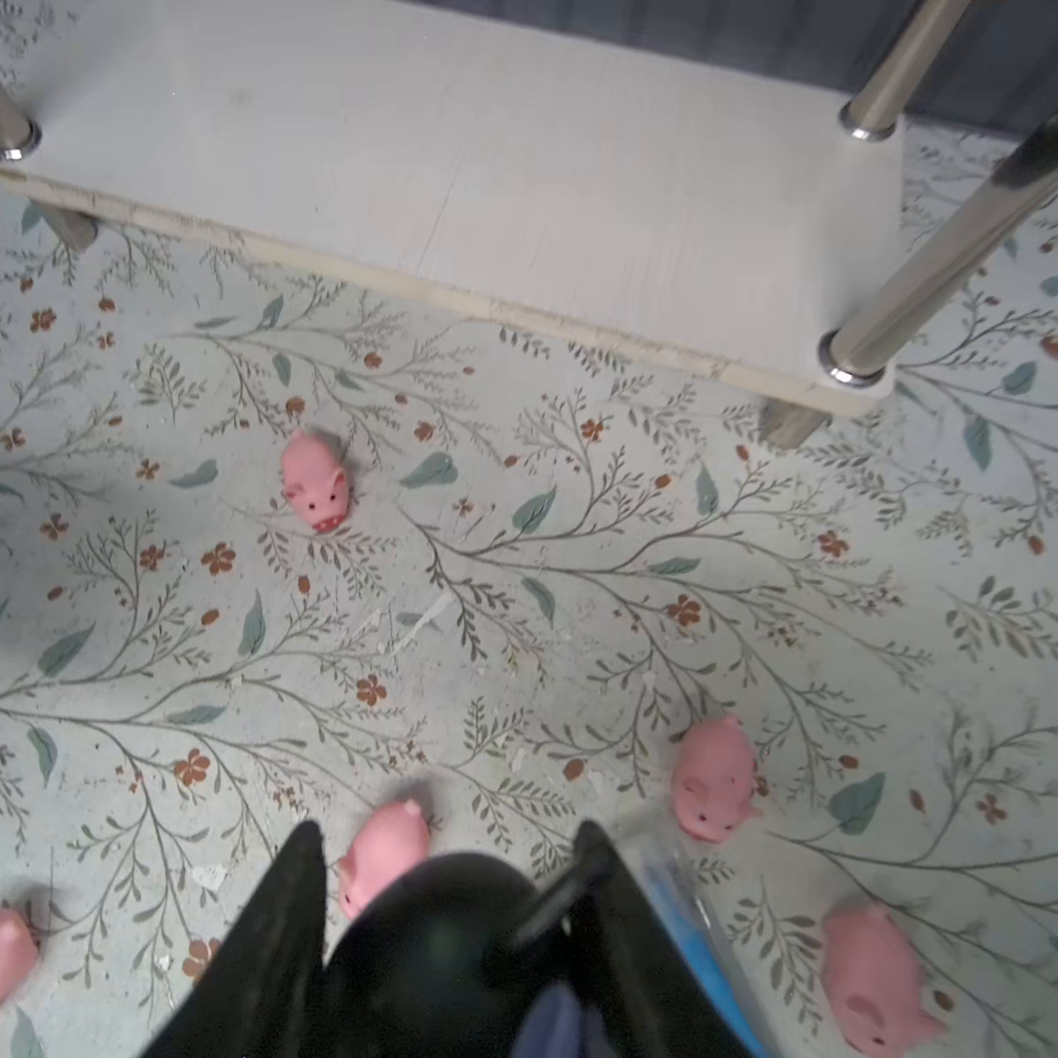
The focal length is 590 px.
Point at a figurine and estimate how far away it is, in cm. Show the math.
Location: (871, 972)
Endpoints: (829, 1001), (918, 965)
Span in the image = √((918 - 829)² + (1001 - 965)²) = 96 px
Physical span ≈ 3.6 cm
Depth = focal length · physical span / span in the image = 590 · 3.6 / 96 = 22.1 cm
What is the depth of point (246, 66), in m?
0.357
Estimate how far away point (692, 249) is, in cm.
30.4
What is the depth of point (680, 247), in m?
0.305
